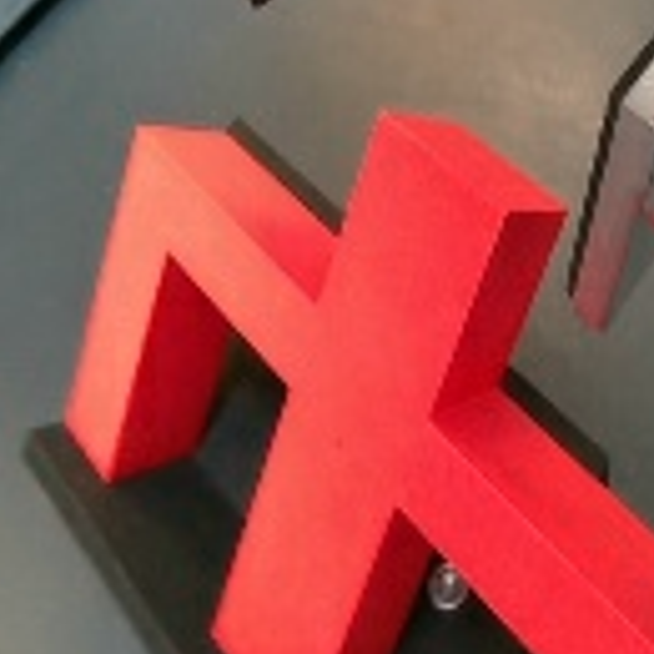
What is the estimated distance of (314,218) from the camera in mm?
195

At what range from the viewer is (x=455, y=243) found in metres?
0.139

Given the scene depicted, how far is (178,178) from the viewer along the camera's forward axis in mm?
184

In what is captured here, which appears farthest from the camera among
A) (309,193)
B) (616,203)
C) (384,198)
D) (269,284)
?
(309,193)

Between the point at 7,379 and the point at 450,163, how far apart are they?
0.181 m

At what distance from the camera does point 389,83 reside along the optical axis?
272 mm

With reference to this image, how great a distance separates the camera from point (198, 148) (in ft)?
0.643

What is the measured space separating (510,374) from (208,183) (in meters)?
0.076

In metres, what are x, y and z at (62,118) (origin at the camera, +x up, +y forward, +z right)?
(0.060, 0.303, -0.100)

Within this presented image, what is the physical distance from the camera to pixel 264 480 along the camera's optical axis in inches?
6.84

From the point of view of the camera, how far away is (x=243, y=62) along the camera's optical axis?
0.292m

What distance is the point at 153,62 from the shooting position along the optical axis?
303 mm

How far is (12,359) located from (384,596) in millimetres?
156

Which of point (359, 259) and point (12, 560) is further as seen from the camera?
point (12, 560)

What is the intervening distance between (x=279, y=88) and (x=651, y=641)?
0.663 ft

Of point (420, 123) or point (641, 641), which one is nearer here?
point (641, 641)

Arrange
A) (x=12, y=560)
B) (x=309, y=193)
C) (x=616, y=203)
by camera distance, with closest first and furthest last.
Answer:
(x=616, y=203) < (x=309, y=193) < (x=12, y=560)

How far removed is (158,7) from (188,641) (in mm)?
201

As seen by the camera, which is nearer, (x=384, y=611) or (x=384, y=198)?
(x=384, y=198)

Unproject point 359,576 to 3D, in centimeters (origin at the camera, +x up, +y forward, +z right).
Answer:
(-3.7, 15.9, 0.7)

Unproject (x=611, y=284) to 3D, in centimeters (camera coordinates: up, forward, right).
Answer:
(0.5, 12.7, 4.7)

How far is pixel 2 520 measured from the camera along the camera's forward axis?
0.248 m
